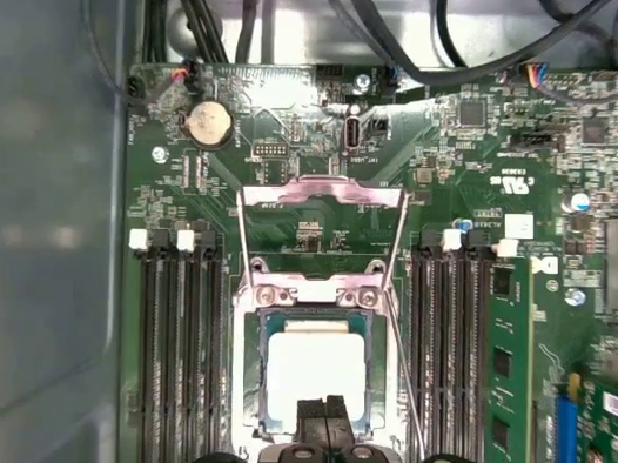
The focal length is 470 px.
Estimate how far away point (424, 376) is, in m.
0.212
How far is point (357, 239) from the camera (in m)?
0.217
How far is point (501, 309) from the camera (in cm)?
20.0
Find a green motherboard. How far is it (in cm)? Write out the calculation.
Pixel: (467, 200)
Edge pixels: (123, 277), (605, 281)
Span in the image = sqrt((605 - 123)^2 + (281 - 277)^2) = 482 px
Physical span ≈ 22.5 cm
Depth = focal length * physical span / span in the image = 470 * 22.5 / 482 = 21.9 cm
